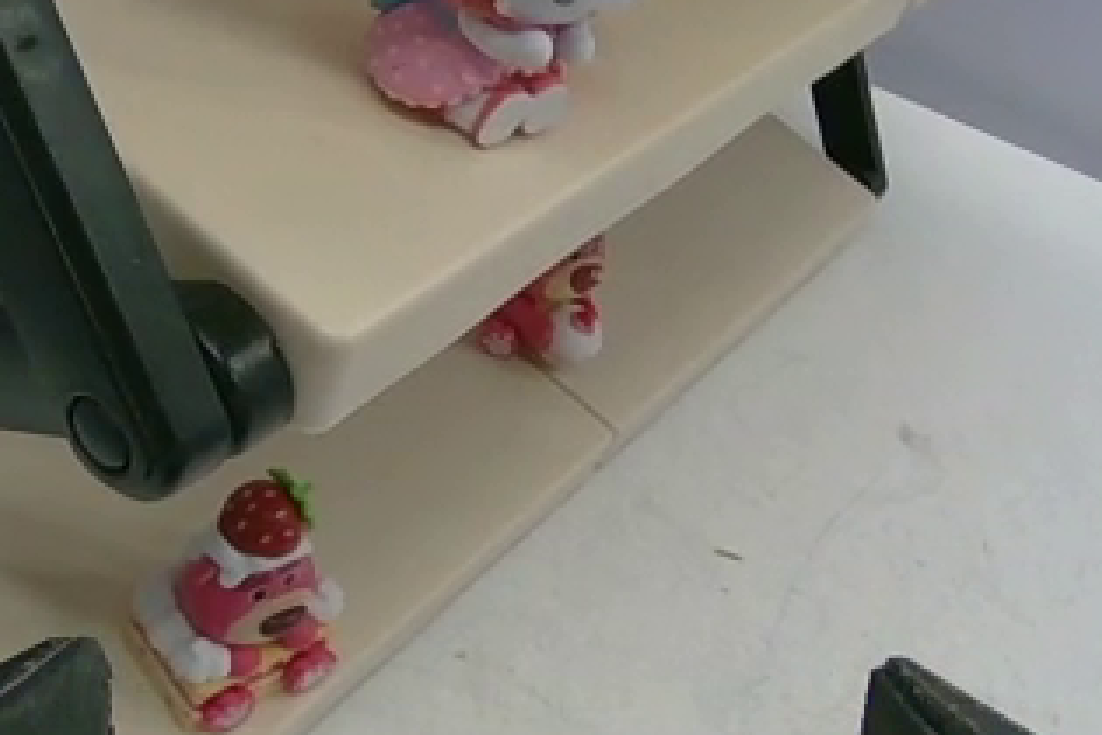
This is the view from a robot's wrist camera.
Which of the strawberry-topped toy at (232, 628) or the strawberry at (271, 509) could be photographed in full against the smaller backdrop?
The strawberry.
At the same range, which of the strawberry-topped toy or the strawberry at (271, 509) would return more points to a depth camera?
The strawberry-topped toy.
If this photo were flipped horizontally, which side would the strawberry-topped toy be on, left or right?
Right.
